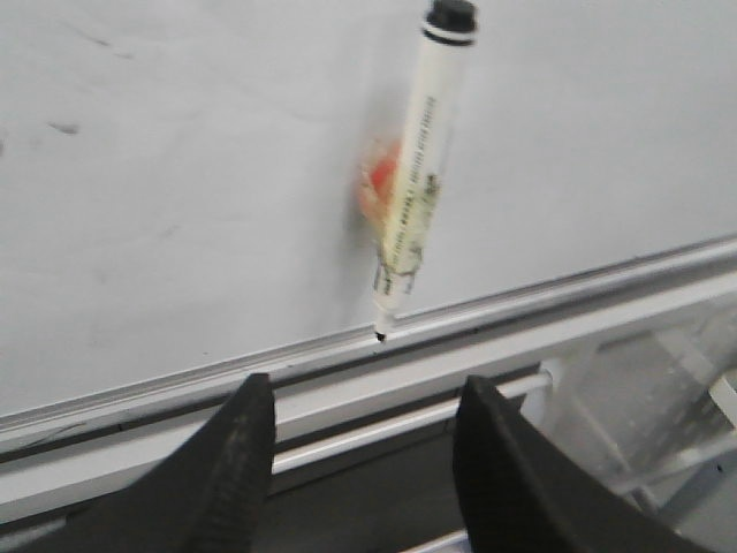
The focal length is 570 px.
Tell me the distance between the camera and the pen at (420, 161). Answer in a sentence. Seen from the camera, the pen at (420, 161) lies at a depth of 180 millimeters.
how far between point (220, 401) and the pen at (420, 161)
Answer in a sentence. The distance from point (220, 401) to the pen at (420, 161) is 137 millimeters.
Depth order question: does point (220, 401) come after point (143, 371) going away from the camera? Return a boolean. True
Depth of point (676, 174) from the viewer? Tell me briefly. The depth at point (676, 174) is 278 millimeters.
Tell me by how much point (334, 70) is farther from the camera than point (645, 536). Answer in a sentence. Point (334, 70) is more remote from the camera than point (645, 536) by 97 millimeters.
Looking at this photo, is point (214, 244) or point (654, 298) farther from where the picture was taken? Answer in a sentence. Of the pair point (214, 244) and point (654, 298), the one farther out is point (654, 298).
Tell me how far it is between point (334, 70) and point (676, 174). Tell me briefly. The distance from point (334, 70) to point (676, 174) is 196 millimeters.
